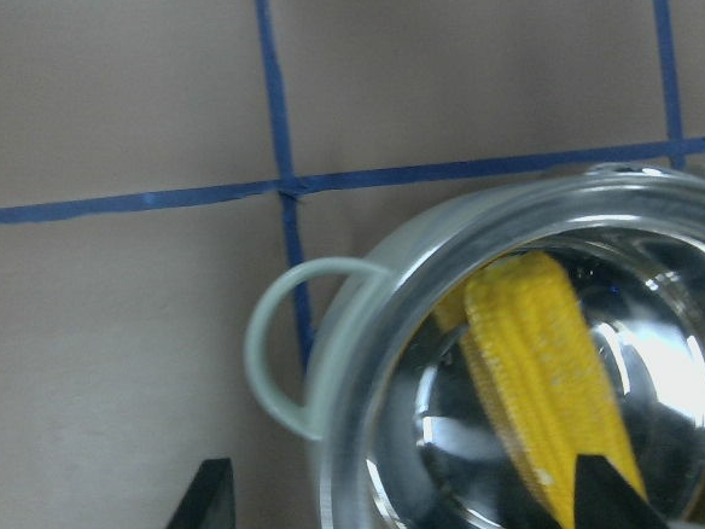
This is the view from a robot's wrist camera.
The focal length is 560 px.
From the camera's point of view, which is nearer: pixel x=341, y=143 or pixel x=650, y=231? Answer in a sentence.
In the depth comparison of pixel x=341, y=143 and pixel x=650, y=231, the closer one is pixel x=650, y=231.
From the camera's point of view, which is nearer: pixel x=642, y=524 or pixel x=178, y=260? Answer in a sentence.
In the depth comparison of pixel x=642, y=524 and pixel x=178, y=260, the closer one is pixel x=642, y=524.
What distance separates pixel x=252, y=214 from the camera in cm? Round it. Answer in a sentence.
The depth of pixel x=252, y=214 is 32 centimetres.
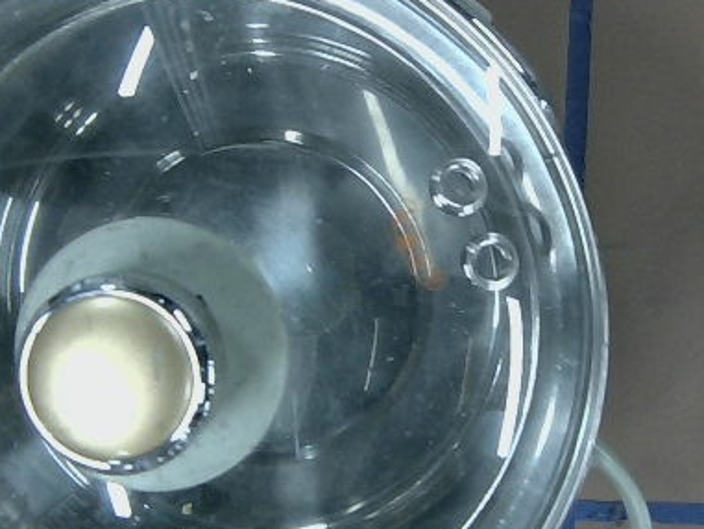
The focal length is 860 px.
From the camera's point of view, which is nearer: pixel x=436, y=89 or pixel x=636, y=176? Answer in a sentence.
In the depth comparison of pixel x=436, y=89 and pixel x=636, y=176, the closer one is pixel x=436, y=89.
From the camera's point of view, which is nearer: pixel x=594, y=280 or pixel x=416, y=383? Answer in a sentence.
In the depth comparison of pixel x=594, y=280 and pixel x=416, y=383, the closer one is pixel x=594, y=280.
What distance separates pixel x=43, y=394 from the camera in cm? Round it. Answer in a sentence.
The depth of pixel x=43, y=394 is 20 centimetres.
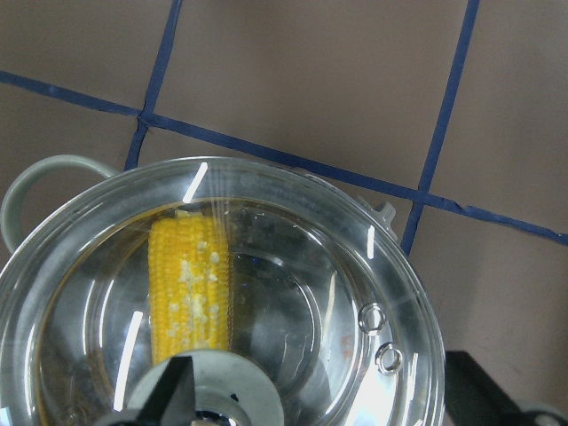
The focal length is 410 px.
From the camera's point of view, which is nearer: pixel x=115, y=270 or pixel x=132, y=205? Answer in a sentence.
In the depth comparison of pixel x=115, y=270 and pixel x=132, y=205, the closer one is pixel x=132, y=205.
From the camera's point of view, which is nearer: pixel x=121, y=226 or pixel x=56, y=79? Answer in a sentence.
In the depth comparison of pixel x=121, y=226 and pixel x=56, y=79, the closer one is pixel x=121, y=226.
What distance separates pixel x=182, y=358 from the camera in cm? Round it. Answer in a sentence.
The depth of pixel x=182, y=358 is 14 centimetres.
